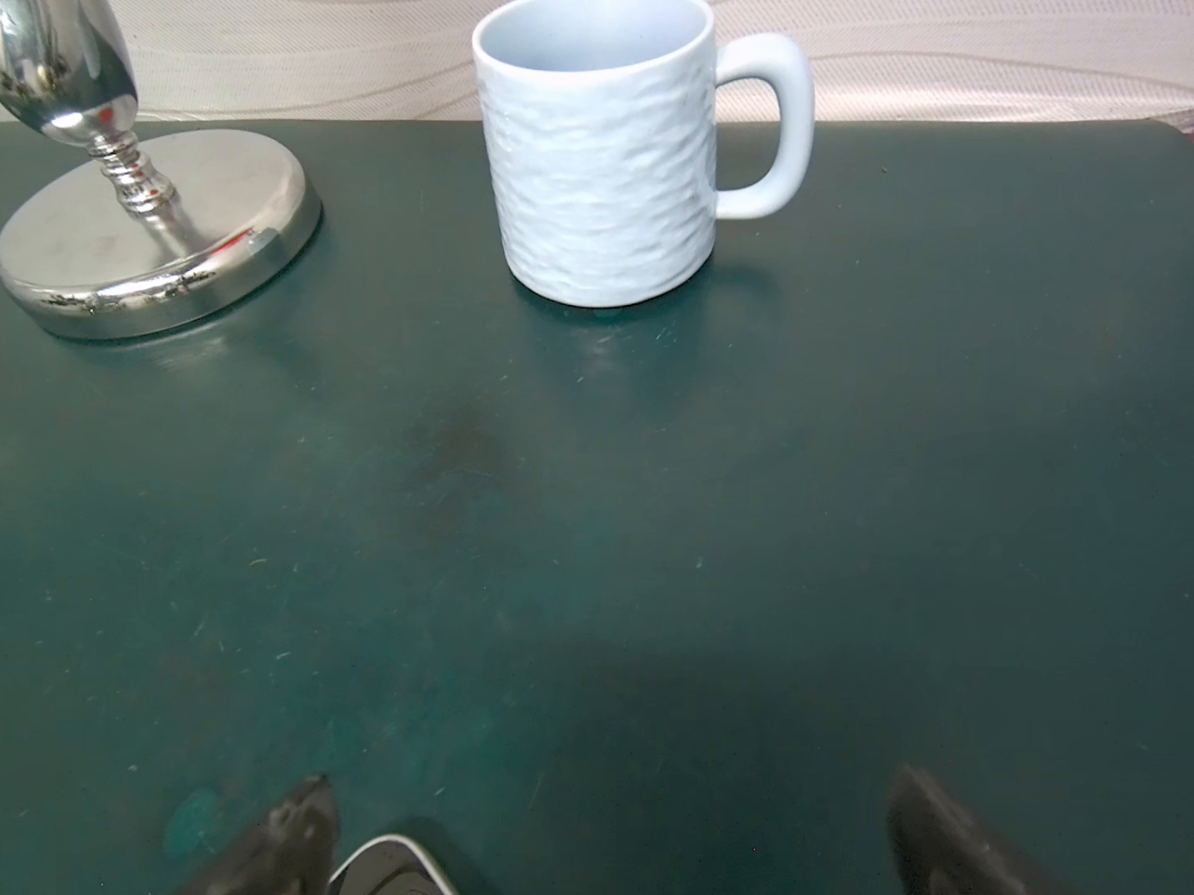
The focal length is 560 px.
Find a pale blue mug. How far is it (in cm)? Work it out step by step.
Pixel: (605, 163)
Edges: (487, 154), (811, 154)
Apparent size = 811 − 487 = 324 px
True size ≈ 14.0 cm
Distance from the camera = focal length × true size ÷ apparent size = 560 × 14.0 ÷ 324 = 24.2 cm
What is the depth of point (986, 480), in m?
0.199
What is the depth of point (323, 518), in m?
0.205
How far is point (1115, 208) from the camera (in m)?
0.290
